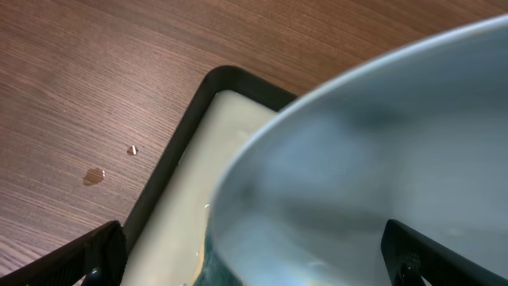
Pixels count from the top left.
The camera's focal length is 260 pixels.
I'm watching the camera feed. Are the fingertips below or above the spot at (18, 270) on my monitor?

above

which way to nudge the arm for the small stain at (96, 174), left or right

left

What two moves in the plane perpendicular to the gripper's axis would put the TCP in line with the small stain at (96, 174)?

left: 15.0 cm, then down: 6.2 cm

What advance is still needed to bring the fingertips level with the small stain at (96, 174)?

13.5 cm

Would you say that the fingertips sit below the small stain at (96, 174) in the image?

yes

